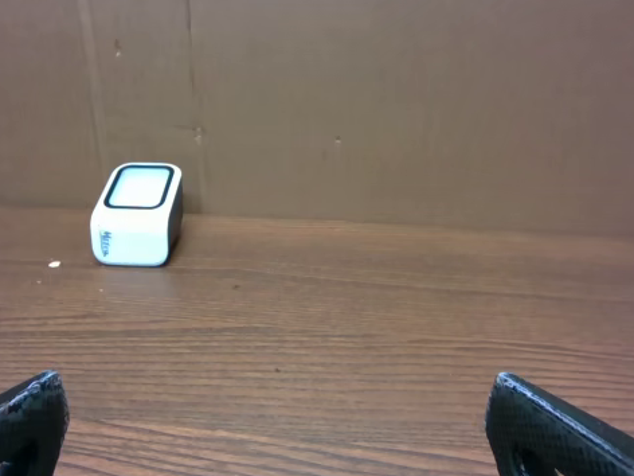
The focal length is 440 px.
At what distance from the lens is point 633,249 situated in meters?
0.61

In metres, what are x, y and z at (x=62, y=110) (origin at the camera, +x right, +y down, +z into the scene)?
(-0.362, -0.181, 0.583)

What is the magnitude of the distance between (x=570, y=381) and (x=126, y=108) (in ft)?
1.95

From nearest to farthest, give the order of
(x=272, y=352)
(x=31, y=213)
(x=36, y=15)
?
(x=272, y=352) → (x=36, y=15) → (x=31, y=213)

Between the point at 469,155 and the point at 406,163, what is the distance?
83 mm

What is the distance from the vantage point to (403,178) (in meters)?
0.62

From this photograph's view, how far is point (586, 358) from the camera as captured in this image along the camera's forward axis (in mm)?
399

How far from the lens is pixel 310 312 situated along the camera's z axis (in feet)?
1.42

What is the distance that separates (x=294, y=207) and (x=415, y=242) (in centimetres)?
17.9

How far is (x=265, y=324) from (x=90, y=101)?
41.7 centimetres

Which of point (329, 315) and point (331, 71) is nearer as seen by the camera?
point (329, 315)

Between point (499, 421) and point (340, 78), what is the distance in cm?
53.0

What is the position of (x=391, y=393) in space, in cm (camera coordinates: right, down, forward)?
(5.7, 12.0, 34.5)

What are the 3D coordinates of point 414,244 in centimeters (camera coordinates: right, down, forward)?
(12.6, 0.8, 58.9)

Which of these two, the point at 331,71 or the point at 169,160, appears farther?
the point at 169,160

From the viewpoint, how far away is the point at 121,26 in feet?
1.76

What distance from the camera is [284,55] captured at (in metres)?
0.55

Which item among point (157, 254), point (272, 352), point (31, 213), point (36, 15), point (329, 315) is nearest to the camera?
point (272, 352)

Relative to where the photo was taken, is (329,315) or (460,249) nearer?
(329,315)

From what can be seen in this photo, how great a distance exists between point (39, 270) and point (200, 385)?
27.3 cm

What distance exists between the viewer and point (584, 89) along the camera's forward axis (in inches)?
22.52

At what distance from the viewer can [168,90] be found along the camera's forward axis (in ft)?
1.88

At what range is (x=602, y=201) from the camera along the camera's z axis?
639 millimetres
